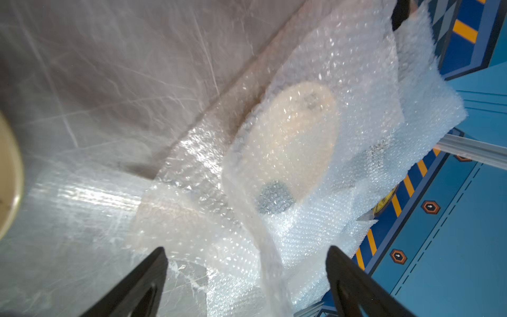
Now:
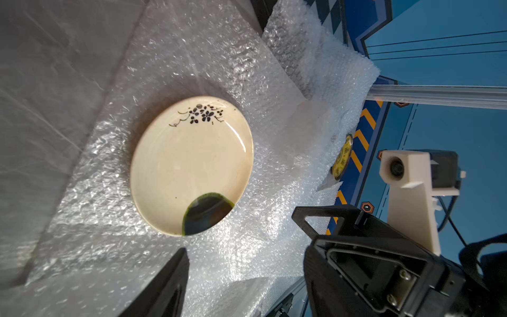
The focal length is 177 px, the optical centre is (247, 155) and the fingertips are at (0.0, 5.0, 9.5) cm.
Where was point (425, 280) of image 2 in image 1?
out of view
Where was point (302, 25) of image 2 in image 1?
[419, 46]
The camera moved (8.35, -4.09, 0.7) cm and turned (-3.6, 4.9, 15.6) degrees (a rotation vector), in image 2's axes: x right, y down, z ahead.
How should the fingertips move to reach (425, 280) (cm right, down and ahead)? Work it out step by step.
Same point in image 1: out of view, so can't triangulate
Depth by eye ≈ 12.8 cm
Right of the camera ≈ 12.8 cm
Down from the camera ≈ 8.5 cm
Offset = (right, down, depth) - fingertips = (12.8, 8.5, 12.8) - (0.0, 5.0, 9.5) = (12.8, 3.5, 3.3) cm
Between the fingers? no
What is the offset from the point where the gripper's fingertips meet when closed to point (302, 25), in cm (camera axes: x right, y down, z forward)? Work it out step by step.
Same point in image 1: (419, 46)
Lens distortion: small
Without the rotation = (419, 46) rotated by (3.6, -4.9, -15.6) degrees = (364, -2)
Shift in x = 364 - 302 = 62 px
Pixels from centre = 364 - 247 = 117 px
Depth = (focal length × move right - pixels from centre × move ahead) / shift = (177 × 8.35 - 117 × 0.7) / 62 = (1477.95 - 81.9) / 62 = 1396.05 / 62 = 22.5 cm
Right of the camera ≈ 6.9 cm
Down from the camera ≈ -15.5 cm
Offset = (right, down, depth) - fingertips = (6.9, -15.5, 22.5) - (0.0, 5.0, 9.5) = (6.9, -20.5, 13.0) cm
Between the fingers? no
